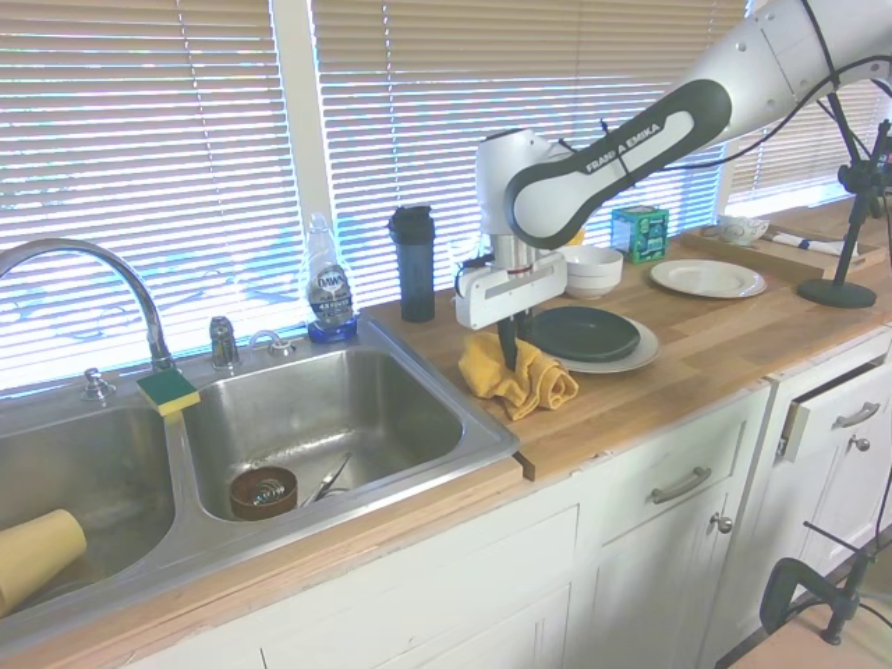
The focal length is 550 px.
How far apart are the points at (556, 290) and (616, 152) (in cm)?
30.8
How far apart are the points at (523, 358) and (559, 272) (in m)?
0.147
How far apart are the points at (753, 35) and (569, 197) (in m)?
0.232
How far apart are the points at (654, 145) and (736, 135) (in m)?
0.094
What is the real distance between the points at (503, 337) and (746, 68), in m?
0.462
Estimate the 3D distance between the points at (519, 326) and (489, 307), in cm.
8.5
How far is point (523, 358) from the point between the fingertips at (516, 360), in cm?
1.3
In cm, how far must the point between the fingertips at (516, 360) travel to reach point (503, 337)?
4.9
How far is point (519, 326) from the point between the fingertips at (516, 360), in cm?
6.1
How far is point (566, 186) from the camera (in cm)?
61.7
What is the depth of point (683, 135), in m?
0.566
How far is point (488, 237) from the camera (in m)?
0.773
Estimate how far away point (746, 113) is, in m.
0.563
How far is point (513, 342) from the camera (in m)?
0.853
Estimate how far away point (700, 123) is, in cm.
55.7
